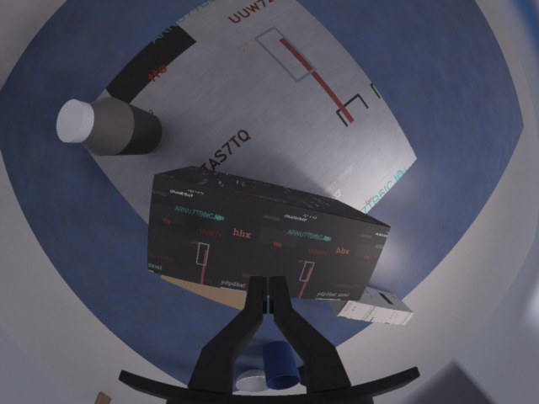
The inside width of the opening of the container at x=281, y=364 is 0.055 m.
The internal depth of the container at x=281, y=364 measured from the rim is 0.075 m.
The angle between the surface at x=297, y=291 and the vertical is 90°.
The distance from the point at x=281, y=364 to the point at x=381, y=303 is 0.188 m.
